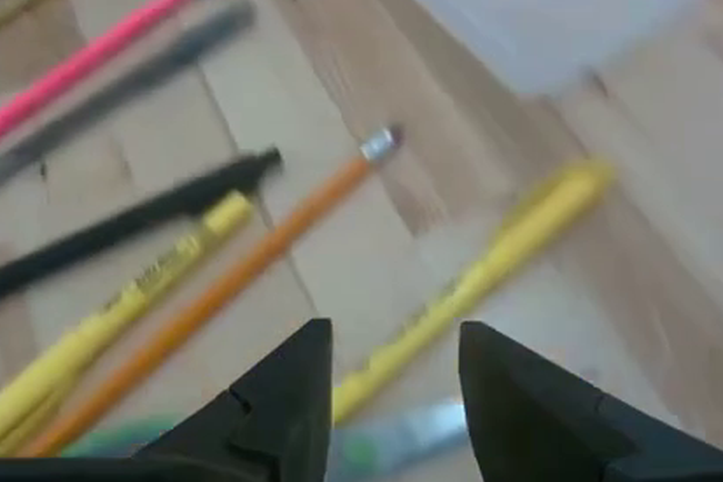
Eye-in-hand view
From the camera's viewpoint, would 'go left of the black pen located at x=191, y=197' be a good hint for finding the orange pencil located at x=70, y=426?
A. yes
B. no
A.
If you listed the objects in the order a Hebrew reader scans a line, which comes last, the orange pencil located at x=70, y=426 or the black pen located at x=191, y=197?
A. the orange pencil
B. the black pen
A.
